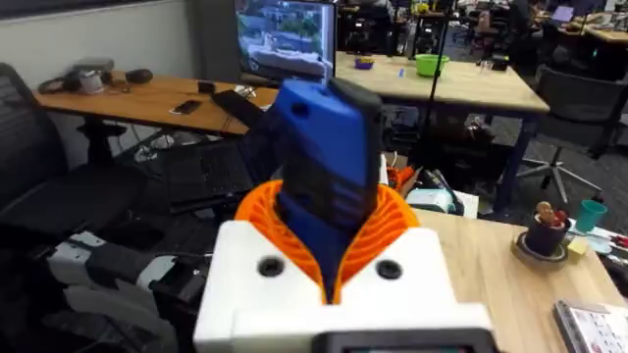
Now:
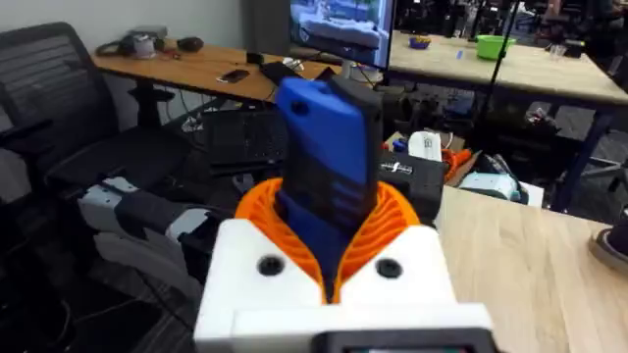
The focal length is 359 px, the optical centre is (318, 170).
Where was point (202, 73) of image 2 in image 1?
[154, 106]
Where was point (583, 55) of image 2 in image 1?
[508, 68]
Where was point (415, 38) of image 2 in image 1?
[360, 59]
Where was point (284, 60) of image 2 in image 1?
[236, 88]
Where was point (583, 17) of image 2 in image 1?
[509, 29]
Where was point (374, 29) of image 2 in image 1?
[319, 60]
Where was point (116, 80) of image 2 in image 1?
[62, 118]
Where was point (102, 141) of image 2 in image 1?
[51, 181]
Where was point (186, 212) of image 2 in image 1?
[154, 260]
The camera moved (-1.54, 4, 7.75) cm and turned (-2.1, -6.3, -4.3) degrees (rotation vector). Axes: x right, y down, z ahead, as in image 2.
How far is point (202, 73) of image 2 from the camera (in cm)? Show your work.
Same point in image 1: (154, 106)
Lens distortion: small
Without the rotation = (154, 106) rotated by (2.1, 6.3, 4.3) degrees = (204, 85)
Shift in y = 85 - 73 = 12 px
Pixels from centre = 85 - 170 = -85 px
Depth = (focal length × move down - pixels from centre × move ahead) / shift = (359 × 4 - (-85) × 7.75) / 12 = (1436 - (-658.75)) / 12 = 2094.75 / 12 = 174.6 cm
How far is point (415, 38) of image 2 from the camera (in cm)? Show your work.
Same point in image 1: (360, 59)
Lens distortion: small
Without the rotation = (360, 59) rotated by (2.1, 6.3, 4.3) degrees = (411, 47)
Shift in y = 47 - 38 = 9 px, too small to triangulate
Depth by eye ≈ 253.9 cm
